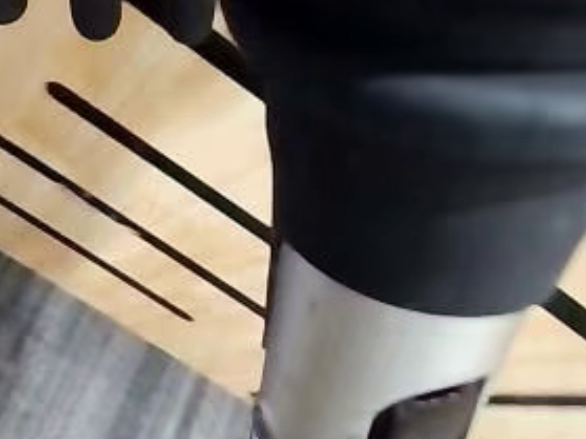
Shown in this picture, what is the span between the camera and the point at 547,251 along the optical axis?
0.079 meters

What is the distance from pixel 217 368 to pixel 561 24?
74.3 cm

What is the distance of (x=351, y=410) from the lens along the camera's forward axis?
9.3cm

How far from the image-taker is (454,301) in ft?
0.263

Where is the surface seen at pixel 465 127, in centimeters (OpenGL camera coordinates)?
(1.6, 0.9, -6.5)

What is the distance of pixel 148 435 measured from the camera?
74.0 centimetres

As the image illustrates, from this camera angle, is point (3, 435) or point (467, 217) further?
point (3, 435)

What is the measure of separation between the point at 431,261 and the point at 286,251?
0.068ft

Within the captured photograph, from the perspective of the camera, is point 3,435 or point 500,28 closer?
point 500,28

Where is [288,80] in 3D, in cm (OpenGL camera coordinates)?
(-0.1, 1.5, -6.9)

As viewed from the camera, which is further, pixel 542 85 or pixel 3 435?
pixel 3 435

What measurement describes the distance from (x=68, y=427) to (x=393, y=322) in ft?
2.255

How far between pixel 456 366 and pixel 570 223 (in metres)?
0.023

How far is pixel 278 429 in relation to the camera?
10.4 cm

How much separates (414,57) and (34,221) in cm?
58.1

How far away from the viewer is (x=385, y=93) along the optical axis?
65mm

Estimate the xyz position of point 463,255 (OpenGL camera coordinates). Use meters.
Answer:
(0.018, -0.004, -0.076)

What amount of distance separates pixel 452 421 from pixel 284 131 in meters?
0.048

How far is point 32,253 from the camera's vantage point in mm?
652

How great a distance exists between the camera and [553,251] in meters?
0.080

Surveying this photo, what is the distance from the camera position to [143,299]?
67.1 centimetres
